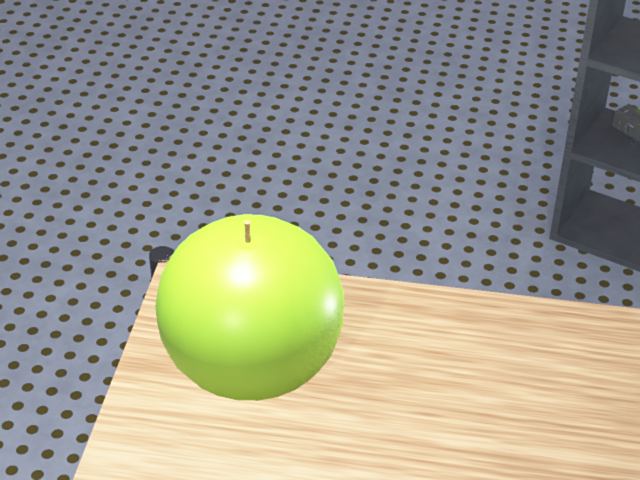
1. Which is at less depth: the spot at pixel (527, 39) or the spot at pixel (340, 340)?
the spot at pixel (340, 340)
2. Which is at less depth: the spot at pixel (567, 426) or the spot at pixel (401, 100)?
the spot at pixel (567, 426)
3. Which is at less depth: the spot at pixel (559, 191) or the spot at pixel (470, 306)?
the spot at pixel (470, 306)
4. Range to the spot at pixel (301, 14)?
3.32m
